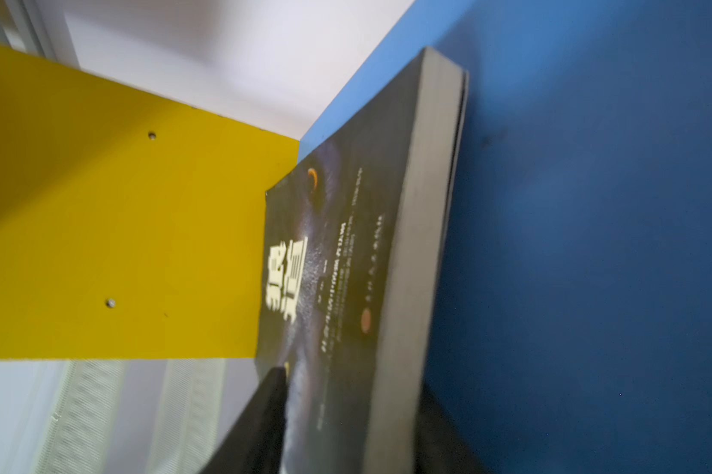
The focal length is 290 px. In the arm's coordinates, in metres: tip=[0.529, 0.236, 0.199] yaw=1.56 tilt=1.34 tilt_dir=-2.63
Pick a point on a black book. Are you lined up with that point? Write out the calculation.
Black book: at (359, 207)
Where the gripper would land if it went straight down: (334, 380)
Gap right in the image ~ 0.019 m
Gap up in the image ~ 0.052 m
Image right, in the arm's axes = (cos(yaw), sin(yaw)) = (cos(1.56), sin(1.56)) = (0.011, 1.000)
Image up, in the arm's axes = (-sin(yaw), cos(yaw)) = (-1.000, 0.011)
Move = gap right * image right + gap up * image up = 0.019 * (0.011, 1.000) + 0.052 * (-1.000, 0.011) = (-0.052, 0.020) m
Target = tip + move = (0.529, 0.236) + (-0.052, 0.020) = (0.477, 0.256) m
Length of the move = sqrt((-0.052)**2 + 0.020**2) = 0.056 m
Lined up (within 0.02 m)? 0.056 >= 0.02, so no
